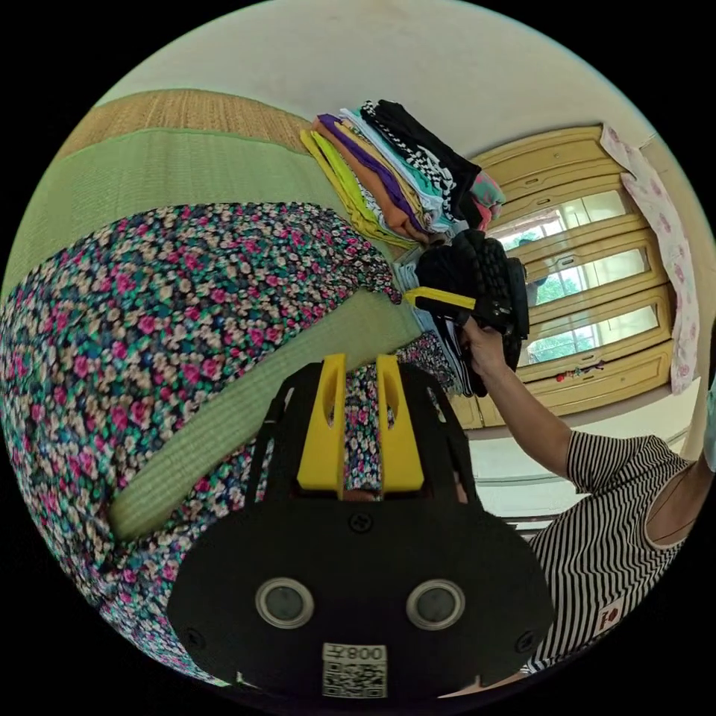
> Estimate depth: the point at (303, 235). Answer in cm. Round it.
Around 26 centimetres.
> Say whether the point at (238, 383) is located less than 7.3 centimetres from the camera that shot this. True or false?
False.
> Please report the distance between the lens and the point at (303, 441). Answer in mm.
Around 74 millimetres.
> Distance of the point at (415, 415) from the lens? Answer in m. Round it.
Around 0.08 metres.
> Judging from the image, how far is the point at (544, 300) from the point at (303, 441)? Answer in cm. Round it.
Around 137 centimetres.
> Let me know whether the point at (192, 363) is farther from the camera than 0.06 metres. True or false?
True.
